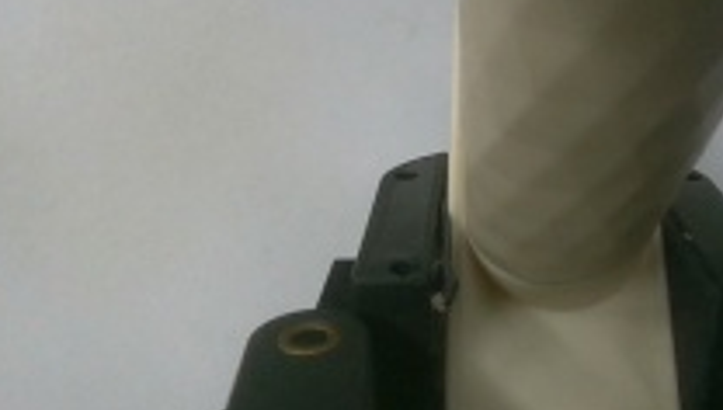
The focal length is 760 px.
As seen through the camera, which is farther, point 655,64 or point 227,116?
point 227,116

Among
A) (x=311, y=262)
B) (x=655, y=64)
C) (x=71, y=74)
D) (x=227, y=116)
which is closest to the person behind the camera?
(x=655, y=64)

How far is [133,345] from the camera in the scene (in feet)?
0.837

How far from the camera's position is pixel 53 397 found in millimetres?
255

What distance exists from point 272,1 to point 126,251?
0.370ft

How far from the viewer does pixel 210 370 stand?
0.801 feet

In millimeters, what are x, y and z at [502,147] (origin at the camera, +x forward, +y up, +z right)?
(65, 5, 12)

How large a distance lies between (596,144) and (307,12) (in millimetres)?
255

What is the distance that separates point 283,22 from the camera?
0.301 metres

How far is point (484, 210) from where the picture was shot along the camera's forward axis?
7.7cm

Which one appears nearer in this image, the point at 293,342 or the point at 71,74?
the point at 293,342

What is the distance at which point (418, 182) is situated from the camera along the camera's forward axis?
11.0cm

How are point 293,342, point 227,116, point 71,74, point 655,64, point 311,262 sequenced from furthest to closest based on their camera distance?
point 71,74 → point 227,116 → point 311,262 → point 293,342 → point 655,64

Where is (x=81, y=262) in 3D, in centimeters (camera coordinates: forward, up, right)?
(27.4, -1.9, -9.4)

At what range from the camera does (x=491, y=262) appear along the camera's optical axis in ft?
0.285

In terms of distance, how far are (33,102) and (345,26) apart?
127 millimetres

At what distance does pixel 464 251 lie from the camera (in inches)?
3.62

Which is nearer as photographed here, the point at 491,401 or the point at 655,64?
the point at 655,64

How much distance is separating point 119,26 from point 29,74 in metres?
0.040

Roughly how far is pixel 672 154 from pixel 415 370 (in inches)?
1.45

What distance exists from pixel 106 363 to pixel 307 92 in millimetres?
114

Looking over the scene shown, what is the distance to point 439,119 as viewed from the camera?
26.2cm

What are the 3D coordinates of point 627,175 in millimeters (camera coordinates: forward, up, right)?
(62, 3, 23)
